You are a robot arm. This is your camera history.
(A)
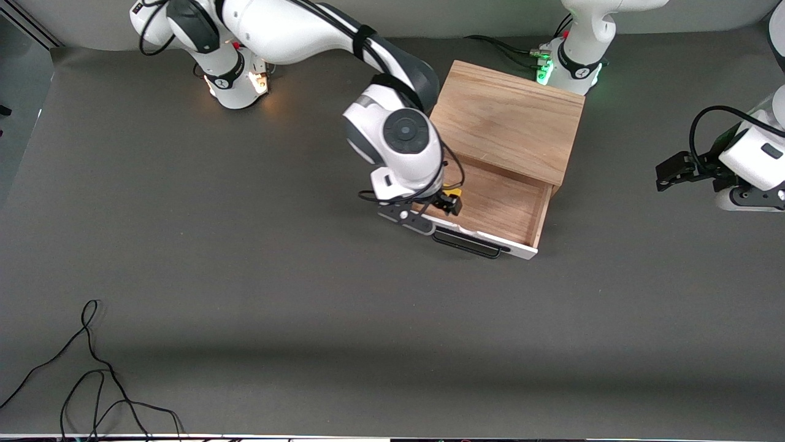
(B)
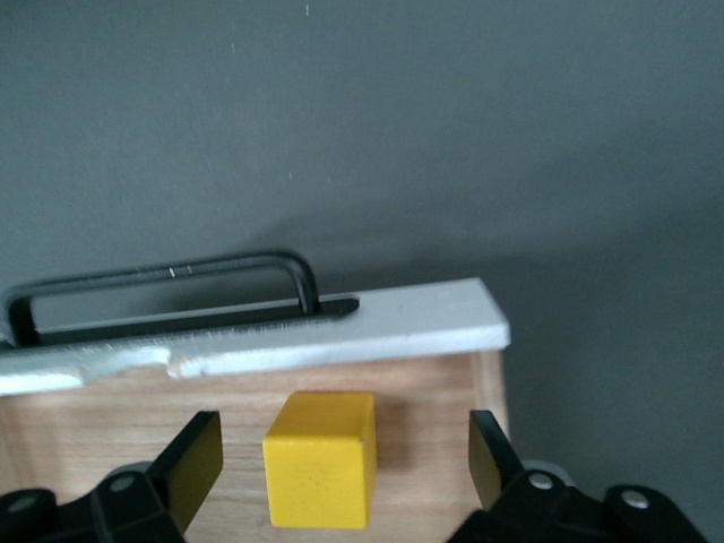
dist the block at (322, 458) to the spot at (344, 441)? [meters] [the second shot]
approx. 0.013 m

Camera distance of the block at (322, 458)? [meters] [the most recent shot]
approx. 0.201 m

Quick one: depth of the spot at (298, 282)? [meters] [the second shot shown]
approx. 0.207 m

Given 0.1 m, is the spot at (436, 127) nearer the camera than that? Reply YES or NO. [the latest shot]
NO

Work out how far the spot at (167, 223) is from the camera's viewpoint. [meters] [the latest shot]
approx. 0.348 m

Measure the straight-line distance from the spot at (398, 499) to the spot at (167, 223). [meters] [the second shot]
approx. 0.265 m

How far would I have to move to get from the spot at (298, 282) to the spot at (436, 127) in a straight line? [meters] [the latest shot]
approx. 0.175 m

